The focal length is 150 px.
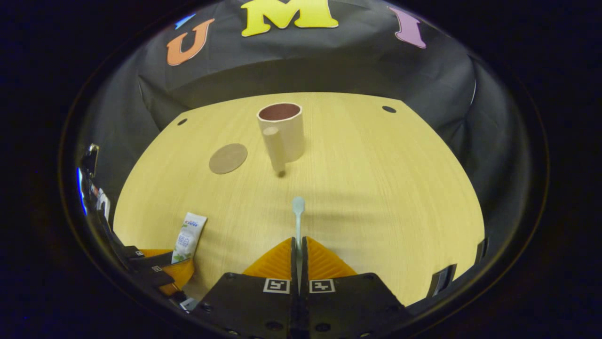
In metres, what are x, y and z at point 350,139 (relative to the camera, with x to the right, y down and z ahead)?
(0.114, -0.114, 0.319)

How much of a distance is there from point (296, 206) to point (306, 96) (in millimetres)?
501

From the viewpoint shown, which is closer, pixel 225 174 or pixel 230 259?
pixel 230 259

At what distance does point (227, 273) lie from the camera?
0.234 ft

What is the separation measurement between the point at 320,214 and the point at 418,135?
1.276 ft

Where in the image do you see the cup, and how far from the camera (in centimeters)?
(284,132), 23.0 centimeters

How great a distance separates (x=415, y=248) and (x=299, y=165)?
261 mm

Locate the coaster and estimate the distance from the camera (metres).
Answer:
[228, 159], 0.305 metres

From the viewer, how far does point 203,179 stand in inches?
10.92

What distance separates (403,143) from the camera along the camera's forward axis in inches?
12.01

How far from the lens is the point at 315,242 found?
0.435 ft

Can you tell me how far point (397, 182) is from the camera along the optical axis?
24.1 cm

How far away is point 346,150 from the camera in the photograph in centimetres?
29.8

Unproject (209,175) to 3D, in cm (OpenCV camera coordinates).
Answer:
(-18.5, -2.1, 28.3)

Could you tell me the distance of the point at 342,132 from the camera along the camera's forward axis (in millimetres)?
337

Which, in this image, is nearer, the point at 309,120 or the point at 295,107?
the point at 295,107

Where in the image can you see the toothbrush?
[298, 221]

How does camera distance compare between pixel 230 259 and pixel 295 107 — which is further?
pixel 295 107

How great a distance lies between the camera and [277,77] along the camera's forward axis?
461mm

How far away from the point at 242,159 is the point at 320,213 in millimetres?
198
